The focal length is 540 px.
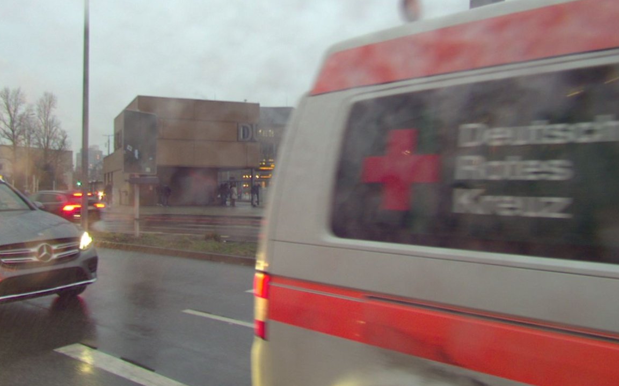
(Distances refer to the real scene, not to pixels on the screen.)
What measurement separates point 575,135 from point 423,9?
73 centimetres

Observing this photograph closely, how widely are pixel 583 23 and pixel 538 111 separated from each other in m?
0.42

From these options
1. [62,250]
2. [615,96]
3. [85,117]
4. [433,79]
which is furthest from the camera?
[85,117]

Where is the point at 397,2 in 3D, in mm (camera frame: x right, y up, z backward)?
(323, 706, -2072)

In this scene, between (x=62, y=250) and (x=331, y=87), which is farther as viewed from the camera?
(x=62, y=250)

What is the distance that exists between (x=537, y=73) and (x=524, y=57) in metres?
0.07

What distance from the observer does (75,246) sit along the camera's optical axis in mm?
5937

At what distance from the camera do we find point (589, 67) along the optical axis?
5.41 ft

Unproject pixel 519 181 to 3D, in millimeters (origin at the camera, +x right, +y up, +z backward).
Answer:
(558, 33, -1540)

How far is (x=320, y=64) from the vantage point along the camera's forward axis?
7.61 feet

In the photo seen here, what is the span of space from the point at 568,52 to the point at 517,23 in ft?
0.64

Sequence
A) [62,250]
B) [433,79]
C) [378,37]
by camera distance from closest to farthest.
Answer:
[433,79]
[378,37]
[62,250]

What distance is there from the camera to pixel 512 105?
61.4 inches

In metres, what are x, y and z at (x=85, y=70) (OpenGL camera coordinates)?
(-6.45, 3.42, -14.54)

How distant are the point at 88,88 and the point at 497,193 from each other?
15.0 metres

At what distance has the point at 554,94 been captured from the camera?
1.65 meters

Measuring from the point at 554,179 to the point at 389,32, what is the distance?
0.91m

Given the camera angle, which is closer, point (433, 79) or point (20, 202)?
point (433, 79)

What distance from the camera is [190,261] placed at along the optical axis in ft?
32.4

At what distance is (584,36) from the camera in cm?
168

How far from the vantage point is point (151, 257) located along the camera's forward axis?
34.5 ft

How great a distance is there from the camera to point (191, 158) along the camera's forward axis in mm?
37034

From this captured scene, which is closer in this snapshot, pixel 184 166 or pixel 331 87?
pixel 331 87
